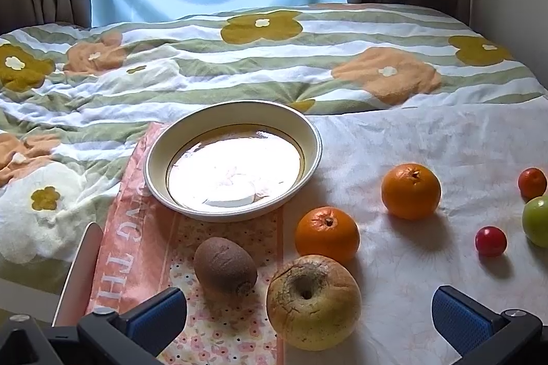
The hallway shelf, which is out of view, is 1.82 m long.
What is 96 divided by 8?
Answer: 96 divided by 8 is 12.
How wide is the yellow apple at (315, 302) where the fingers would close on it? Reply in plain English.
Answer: Roughly 6.9 centimetres.
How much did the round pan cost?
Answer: I can't tell the pan's price from a photo.
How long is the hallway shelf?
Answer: 1.82 m
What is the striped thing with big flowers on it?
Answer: It's a bed cover.
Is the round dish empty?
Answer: Yes, there is nothing in the dish.
